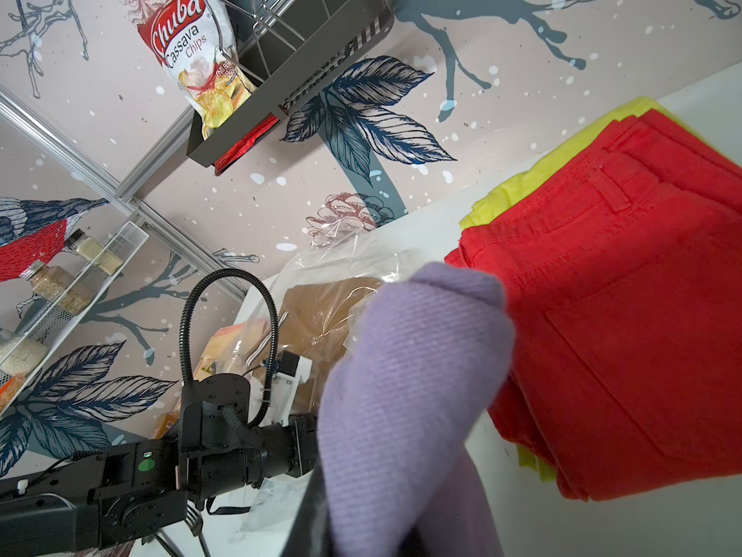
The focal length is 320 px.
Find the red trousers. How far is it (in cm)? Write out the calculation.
Pixel: (645, 260)
Edge pixels: (604, 130), (669, 484)
Size in pixels = sqrt((669 - 604)^2 + (484 - 130)^2) = 360 px
Actual size: about 28.1 cm
Depth = focal length * actual size / size in pixels = 320 * 28.1 / 360 = 25.0 cm
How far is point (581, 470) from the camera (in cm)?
22.4
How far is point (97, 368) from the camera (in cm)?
73.5
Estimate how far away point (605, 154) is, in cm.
30.2
